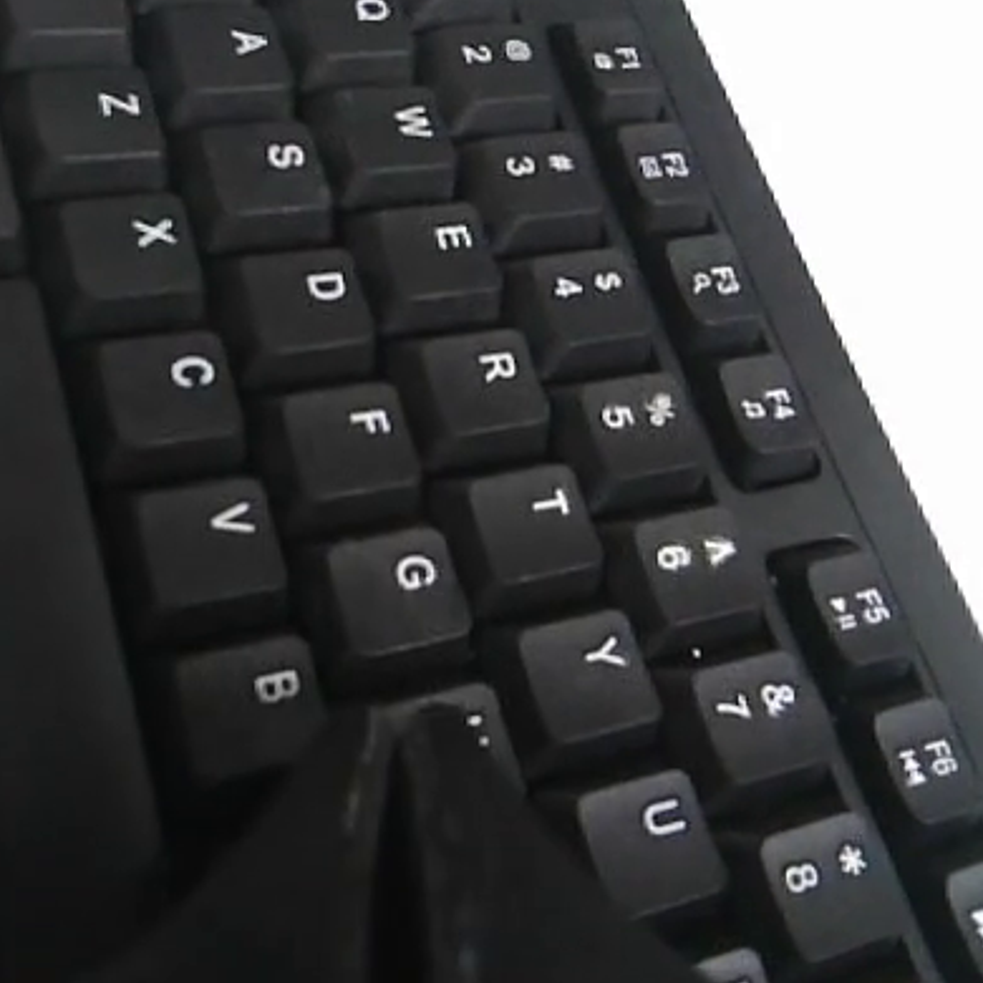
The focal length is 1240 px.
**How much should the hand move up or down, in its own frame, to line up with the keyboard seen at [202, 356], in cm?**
Go 4.1 centimetres up.

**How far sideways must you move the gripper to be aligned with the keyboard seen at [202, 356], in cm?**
2.1 centimetres to the left.

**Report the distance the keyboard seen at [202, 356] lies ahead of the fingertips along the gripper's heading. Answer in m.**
Something like 0.040 metres.

